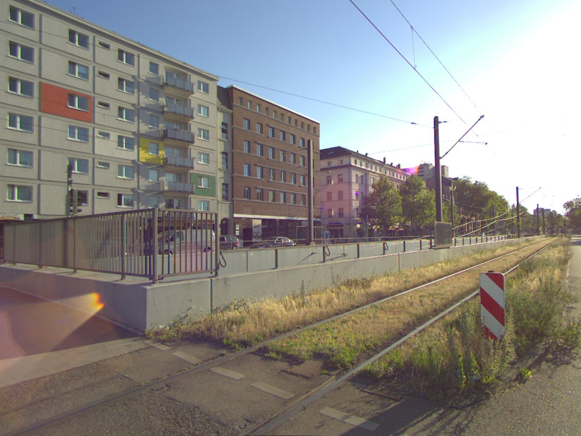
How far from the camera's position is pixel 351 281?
934cm

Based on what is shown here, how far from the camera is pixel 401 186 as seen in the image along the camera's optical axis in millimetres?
79926

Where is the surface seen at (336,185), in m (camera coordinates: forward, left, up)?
(74.83, -9.65, 6.59)

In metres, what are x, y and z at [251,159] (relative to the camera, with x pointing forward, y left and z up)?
(49.98, 5.42, 7.81)

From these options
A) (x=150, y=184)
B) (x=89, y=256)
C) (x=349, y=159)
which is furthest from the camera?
(x=349, y=159)

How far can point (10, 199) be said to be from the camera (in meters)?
28.1

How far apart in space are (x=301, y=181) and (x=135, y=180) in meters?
29.5

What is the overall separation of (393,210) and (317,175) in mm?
15711

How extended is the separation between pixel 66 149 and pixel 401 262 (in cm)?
3101

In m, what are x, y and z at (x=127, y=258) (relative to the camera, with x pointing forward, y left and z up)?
(6.07, 2.80, -0.66)

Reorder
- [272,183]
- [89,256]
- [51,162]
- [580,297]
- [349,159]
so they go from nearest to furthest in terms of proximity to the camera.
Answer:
[89,256]
[580,297]
[51,162]
[272,183]
[349,159]

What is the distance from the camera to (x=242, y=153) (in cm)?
4866

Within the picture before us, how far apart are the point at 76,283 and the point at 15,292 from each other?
2.94 metres

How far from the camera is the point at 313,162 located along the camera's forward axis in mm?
62027

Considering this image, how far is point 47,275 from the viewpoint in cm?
768

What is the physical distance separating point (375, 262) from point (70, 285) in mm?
8699

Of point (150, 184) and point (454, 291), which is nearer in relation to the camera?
point (454, 291)

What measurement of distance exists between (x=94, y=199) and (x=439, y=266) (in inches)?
1219

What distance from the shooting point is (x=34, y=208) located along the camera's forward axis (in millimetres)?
29371

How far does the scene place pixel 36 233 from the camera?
28.5 feet

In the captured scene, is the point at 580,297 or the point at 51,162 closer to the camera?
the point at 580,297

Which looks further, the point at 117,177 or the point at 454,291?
the point at 117,177

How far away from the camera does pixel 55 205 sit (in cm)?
3063
